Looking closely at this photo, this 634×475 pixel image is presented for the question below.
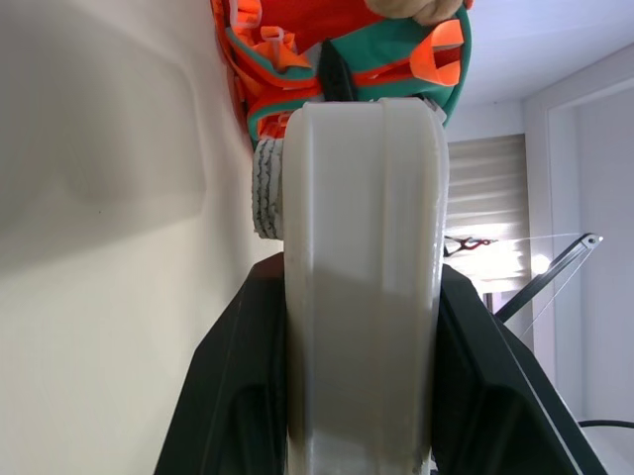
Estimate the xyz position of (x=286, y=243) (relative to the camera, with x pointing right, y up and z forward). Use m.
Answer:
(-0.005, -0.001, 0.068)

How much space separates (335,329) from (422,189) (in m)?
0.027

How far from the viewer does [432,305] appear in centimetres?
6.5

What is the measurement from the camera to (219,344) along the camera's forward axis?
0.202 feet

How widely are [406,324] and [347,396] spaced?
1.6cm

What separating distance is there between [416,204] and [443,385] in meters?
0.031

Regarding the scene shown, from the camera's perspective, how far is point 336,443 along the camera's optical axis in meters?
0.069

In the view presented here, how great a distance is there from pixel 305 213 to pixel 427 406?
4.0 centimetres

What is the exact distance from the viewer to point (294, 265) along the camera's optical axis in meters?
0.066

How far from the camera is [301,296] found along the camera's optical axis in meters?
0.065

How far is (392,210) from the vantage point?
0.212ft

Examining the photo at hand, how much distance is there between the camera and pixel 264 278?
77mm

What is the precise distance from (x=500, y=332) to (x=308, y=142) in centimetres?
4.5

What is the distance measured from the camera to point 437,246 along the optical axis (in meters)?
0.064

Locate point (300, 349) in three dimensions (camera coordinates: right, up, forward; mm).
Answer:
(-3, -19, 67)

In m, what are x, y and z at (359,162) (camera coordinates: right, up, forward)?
(0.007, 0.013, 0.065)

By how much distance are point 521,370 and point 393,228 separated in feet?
0.094

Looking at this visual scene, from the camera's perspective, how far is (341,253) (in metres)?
0.065
